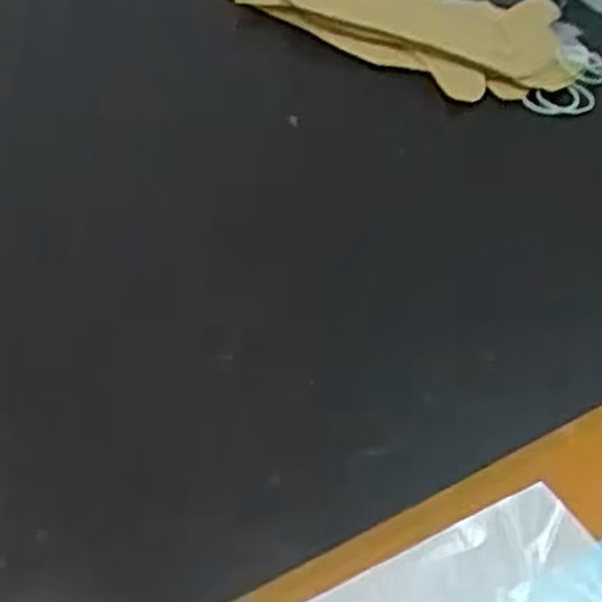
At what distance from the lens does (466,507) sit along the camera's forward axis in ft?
1.170

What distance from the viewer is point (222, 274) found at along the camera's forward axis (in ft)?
3.036

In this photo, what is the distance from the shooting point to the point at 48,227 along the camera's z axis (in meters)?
0.987

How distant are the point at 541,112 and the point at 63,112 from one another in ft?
1.519

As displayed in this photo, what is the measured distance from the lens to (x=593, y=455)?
14.94 inches

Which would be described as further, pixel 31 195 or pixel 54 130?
pixel 31 195

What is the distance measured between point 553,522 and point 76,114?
0.643 meters

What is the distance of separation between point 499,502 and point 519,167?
0.294 metres

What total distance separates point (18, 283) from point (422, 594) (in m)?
0.850

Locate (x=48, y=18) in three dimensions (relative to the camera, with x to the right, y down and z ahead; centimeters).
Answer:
(-21.3, -23.9, 75.2)

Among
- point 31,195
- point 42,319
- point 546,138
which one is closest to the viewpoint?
point 546,138

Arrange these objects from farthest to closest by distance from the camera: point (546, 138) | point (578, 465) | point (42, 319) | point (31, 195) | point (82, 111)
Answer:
point (42, 319)
point (31, 195)
point (82, 111)
point (546, 138)
point (578, 465)

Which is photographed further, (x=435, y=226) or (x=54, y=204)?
(x=54, y=204)

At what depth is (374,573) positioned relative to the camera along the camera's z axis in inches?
13.22

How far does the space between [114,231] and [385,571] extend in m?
0.690

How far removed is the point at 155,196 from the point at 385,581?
642 mm

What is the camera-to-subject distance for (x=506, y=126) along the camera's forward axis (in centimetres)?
58.5

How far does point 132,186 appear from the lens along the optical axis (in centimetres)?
89.2

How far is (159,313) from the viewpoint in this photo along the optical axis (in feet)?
3.469

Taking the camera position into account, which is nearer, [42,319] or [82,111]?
[82,111]

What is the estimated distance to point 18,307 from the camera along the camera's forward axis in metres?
1.096

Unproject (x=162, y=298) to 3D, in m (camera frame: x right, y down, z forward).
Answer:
(-0.166, -0.003, 1.056)

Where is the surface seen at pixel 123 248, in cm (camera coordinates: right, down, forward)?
(-19.5, -5.7, 97.2)
